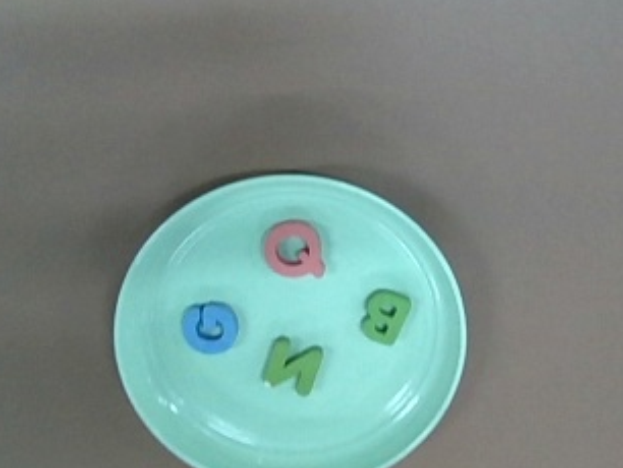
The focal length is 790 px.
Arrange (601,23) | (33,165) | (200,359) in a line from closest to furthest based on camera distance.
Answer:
(601,23), (33,165), (200,359)

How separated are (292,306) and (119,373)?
10.4 cm

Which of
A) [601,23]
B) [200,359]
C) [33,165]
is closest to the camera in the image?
[601,23]

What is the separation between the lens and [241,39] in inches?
16.77

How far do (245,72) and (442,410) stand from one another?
224mm

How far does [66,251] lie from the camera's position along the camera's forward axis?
46.8 cm

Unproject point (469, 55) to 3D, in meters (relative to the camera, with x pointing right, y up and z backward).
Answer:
(0.086, 0.097, -0.422)

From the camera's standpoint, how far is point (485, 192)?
446mm

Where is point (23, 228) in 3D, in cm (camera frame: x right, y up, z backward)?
(-16.1, 0.3, -46.4)

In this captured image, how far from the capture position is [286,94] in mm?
434

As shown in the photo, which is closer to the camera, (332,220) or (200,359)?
(332,220)

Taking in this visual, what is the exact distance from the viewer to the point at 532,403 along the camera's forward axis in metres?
0.488

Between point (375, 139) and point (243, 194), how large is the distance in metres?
0.079

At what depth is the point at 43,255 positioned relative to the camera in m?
0.469

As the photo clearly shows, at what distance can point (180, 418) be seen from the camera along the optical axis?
48.3 cm

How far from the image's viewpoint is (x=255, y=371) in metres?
0.484

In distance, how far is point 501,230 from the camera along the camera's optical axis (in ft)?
1.487

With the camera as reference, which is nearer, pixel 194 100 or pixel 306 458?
pixel 194 100

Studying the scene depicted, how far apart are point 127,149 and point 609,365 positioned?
0.316m

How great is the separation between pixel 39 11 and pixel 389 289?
24.3cm

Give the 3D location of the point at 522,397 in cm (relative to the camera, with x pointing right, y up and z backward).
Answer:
(13.3, -10.3, -48.7)

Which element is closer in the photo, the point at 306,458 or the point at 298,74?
the point at 298,74

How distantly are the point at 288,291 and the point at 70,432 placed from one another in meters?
0.165
